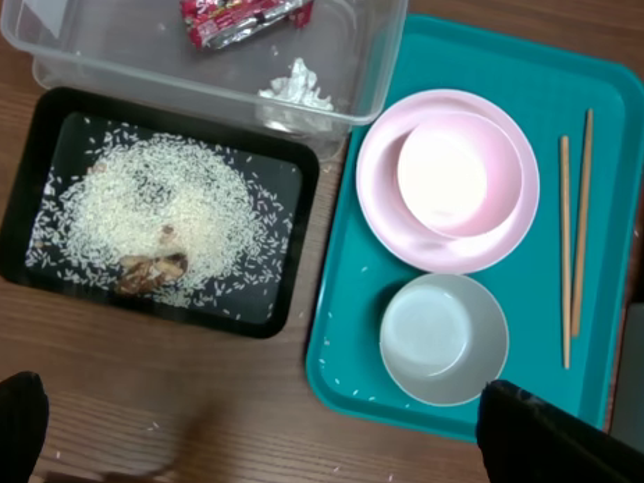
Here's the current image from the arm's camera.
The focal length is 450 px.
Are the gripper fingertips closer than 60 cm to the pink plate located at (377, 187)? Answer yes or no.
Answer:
yes
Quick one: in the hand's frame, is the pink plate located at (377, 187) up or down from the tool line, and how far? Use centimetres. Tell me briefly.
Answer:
It's 8.1 cm down in the gripper's frame.
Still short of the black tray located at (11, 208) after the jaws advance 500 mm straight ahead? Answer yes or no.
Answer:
no
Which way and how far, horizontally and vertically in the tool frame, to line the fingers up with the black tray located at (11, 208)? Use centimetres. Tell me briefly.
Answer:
Move 22.9 cm to the left and 8.3 cm down.
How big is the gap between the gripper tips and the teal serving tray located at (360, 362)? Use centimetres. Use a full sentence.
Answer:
From the fingertips, the distance to the teal serving tray located at (360, 362) comes to 37.6 cm.
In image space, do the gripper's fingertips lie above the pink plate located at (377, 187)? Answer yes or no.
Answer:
No.
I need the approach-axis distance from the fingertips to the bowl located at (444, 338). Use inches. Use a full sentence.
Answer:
The gripper's remaining advance to be level with the bowl located at (444, 338) is 11.4 in.
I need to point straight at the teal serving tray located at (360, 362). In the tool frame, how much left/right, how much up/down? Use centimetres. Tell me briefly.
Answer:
Shift 9.6 cm to the right and 23.5 cm down.
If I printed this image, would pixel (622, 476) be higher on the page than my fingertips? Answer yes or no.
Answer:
No.
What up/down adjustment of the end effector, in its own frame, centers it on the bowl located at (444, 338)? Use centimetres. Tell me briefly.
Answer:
You'd move 21.6 cm down.
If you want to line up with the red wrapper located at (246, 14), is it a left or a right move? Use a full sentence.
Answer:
The lateral correction needed for the red wrapper located at (246, 14) is to the left.
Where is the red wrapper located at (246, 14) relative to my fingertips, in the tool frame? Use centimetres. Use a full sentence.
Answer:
You'd move 1.7 cm to the left, 7.4 cm up and 40.1 cm forward.
